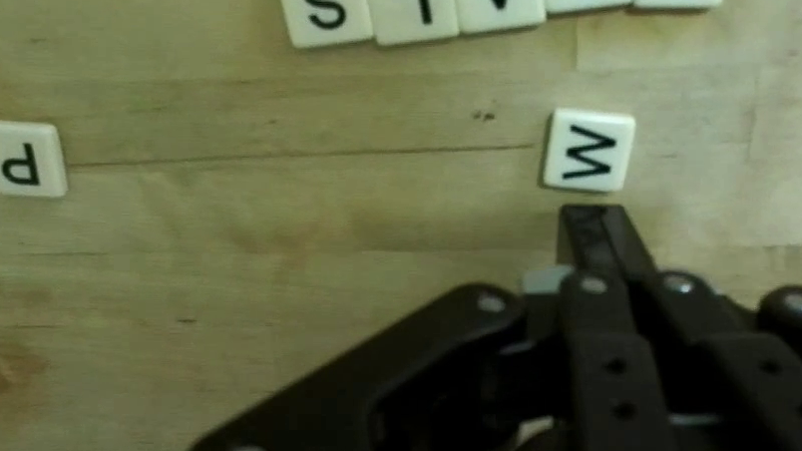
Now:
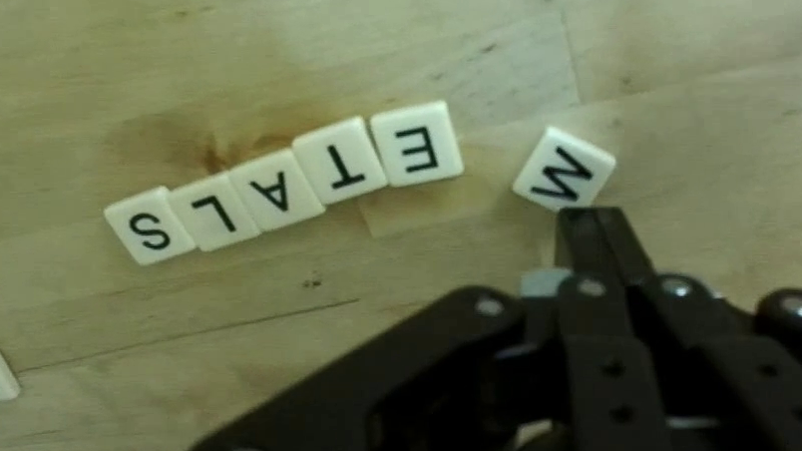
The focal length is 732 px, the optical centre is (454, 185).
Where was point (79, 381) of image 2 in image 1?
[147, 192]
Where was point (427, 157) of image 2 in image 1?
out of view
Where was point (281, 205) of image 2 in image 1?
[498, 1]
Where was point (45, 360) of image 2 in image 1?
[113, 156]
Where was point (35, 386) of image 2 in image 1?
[86, 189]
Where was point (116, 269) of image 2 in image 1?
[253, 50]
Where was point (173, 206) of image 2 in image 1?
out of view
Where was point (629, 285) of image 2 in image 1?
on the gripper
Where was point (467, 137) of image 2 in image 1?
out of view
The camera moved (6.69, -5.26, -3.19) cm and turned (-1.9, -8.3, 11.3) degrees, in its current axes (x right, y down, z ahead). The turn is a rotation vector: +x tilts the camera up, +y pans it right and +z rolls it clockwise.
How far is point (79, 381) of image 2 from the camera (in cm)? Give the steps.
Same point in image 1: (147, 192)
Lens distortion: small
Corrected for the turn = (147, 192) rotated by (1.9, 8.3, -11.3) degrees = (269, 215)
Shift in x = 269 - 79 = 190 px
Pixels from centre = 269 - 454 = -185 px
Depth = (focal length · move right - pixels from centre · move ahead) / shift = (732 · 6.69 - (-185) · (-3.19)) / 190 = (4897.08 - 590.15) / 190 = 4306.93 / 190 = 22.7 cm
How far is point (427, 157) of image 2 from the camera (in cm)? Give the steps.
Same point in image 1: out of view, so can't triangulate
Estimated depth ≈ 17.5 cm
